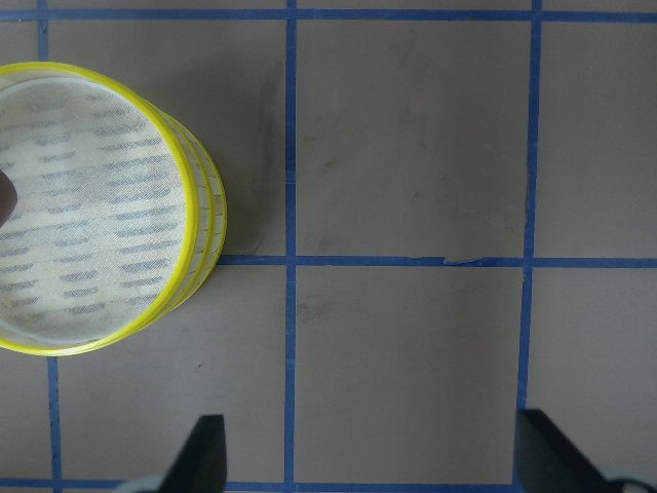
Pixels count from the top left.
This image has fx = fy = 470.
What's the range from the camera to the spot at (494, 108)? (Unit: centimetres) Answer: 46.2 cm
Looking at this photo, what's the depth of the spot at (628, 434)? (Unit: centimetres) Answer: 49.1 cm
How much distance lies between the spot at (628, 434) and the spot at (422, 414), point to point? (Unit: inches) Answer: 8.5 in
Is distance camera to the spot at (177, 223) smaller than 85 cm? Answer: Yes
